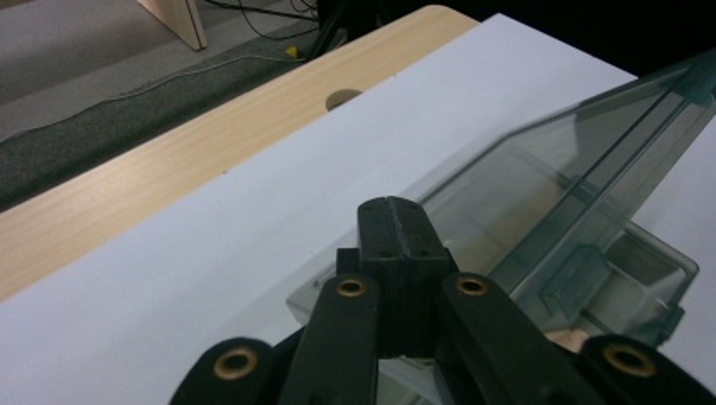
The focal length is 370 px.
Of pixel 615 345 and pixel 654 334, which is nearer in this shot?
pixel 615 345

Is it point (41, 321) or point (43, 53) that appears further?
point (43, 53)

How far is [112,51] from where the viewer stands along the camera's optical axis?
4.687 ft

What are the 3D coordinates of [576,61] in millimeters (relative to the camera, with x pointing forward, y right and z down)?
(412, 248, -160)

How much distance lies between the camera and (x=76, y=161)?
3.628ft

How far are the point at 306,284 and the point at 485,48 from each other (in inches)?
13.56

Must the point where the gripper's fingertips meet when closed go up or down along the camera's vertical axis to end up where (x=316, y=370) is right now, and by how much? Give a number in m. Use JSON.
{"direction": "down", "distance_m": 0.017}

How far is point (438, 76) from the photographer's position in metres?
0.380

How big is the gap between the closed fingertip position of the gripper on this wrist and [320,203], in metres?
0.170

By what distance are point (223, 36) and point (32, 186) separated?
0.891 meters

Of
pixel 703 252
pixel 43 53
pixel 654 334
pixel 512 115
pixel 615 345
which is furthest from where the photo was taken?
pixel 43 53

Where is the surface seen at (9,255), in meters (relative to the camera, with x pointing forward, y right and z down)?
(0.263, -0.251, 0.038)

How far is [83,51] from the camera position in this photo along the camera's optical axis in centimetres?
141.7

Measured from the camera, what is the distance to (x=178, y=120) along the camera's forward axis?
123.2 centimetres

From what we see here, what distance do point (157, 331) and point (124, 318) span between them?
24mm

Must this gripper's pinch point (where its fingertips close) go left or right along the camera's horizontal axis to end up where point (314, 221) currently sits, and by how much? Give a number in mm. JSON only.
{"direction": "left", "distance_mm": 41}

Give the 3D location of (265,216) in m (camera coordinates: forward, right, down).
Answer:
(0.270, -0.068, 0.010)

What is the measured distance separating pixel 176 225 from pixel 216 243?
0.035 meters

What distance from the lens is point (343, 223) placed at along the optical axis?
0.881ft

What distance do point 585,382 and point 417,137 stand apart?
0.953 feet

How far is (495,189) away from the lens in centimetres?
28.3

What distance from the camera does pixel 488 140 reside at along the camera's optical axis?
1.080 ft

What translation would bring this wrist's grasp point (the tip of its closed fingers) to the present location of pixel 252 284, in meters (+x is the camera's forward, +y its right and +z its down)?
(0.125, -0.078, 0.046)

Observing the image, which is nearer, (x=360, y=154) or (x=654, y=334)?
(x=654, y=334)

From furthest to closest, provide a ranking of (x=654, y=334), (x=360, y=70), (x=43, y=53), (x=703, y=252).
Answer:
(x=43, y=53), (x=360, y=70), (x=703, y=252), (x=654, y=334)

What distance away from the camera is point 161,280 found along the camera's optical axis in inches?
9.29

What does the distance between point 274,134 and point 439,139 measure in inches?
6.07
